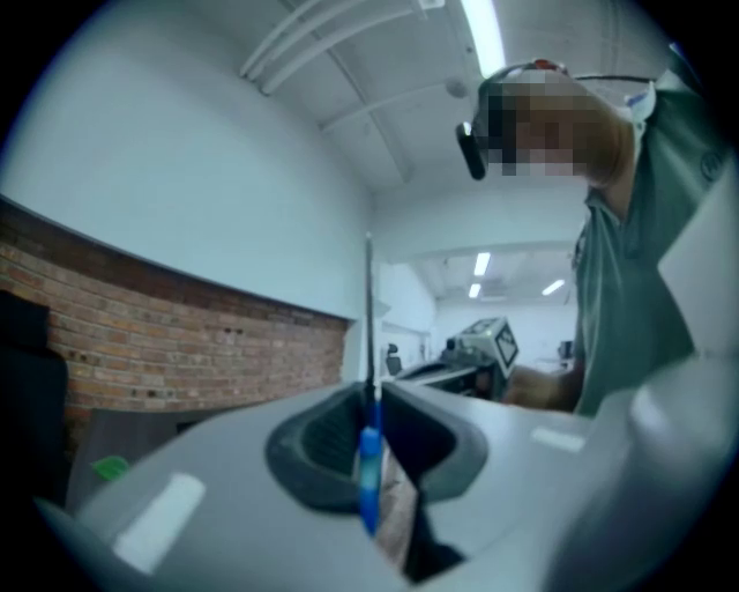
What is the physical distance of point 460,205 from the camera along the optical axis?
1.509m

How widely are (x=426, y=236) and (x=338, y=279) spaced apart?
944 mm

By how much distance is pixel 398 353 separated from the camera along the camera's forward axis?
2.854 meters

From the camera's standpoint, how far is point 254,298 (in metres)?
0.902

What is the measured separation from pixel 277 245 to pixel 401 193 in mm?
1592

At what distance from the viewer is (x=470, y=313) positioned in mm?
5156

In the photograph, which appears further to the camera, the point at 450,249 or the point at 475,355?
the point at 450,249

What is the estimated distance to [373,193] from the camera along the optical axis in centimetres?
206.2

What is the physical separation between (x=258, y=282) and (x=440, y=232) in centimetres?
155.1

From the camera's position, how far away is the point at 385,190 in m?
2.000

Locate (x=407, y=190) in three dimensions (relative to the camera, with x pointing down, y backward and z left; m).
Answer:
(-1.224, -1.844, -0.435)

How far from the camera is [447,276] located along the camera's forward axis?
4445 millimetres

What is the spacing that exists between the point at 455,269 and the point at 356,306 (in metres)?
3.331

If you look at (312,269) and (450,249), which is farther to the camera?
(450,249)

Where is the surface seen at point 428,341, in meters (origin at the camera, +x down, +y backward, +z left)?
(1.142, -4.020, -1.428)

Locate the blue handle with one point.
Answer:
(370, 461)

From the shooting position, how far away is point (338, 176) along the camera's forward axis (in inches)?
56.85

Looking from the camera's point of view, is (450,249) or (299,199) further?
(450,249)
